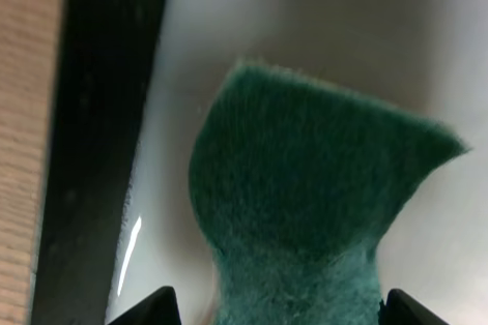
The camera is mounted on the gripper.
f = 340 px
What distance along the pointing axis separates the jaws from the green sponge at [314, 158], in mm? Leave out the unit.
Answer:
11
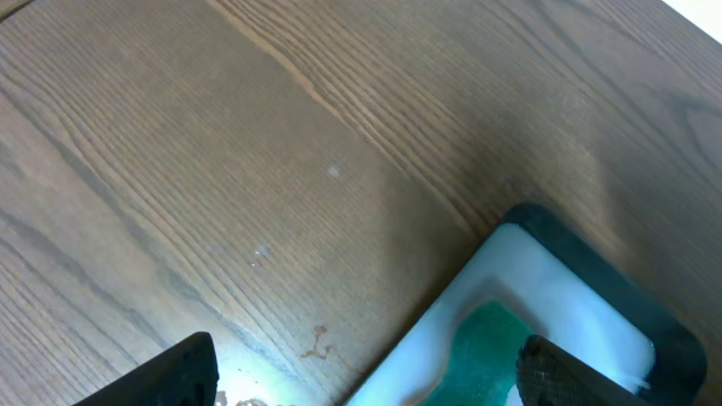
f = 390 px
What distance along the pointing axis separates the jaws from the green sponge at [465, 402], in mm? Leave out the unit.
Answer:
133
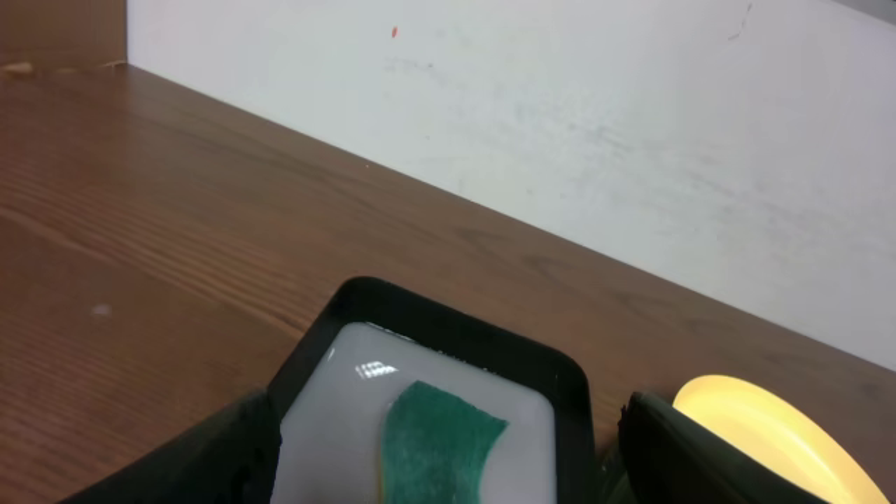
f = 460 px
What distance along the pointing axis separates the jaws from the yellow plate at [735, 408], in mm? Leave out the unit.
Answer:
203
